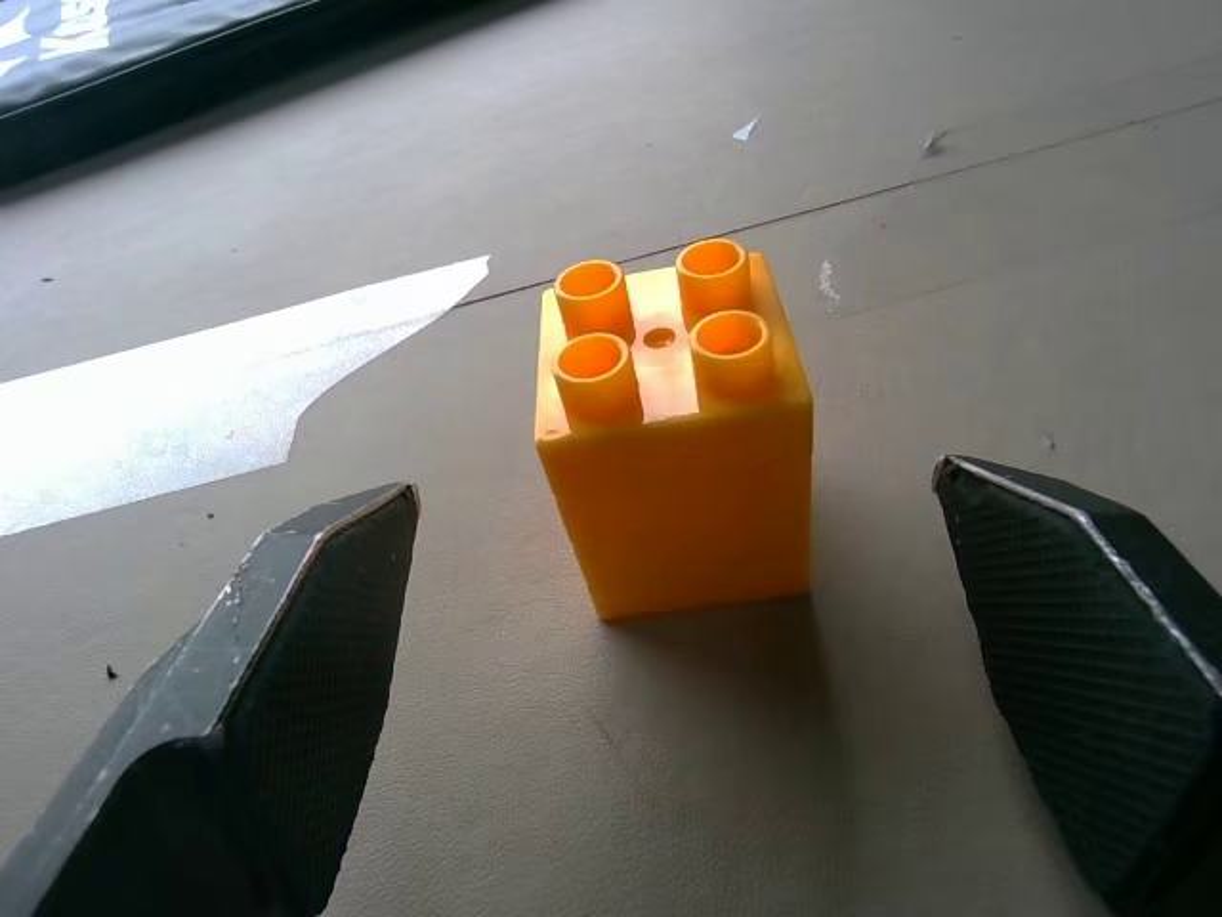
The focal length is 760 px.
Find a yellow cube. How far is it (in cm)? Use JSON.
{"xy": [673, 400], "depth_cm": 8.9}
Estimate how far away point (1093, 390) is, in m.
0.124
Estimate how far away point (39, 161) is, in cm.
31.5
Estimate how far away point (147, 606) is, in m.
0.134
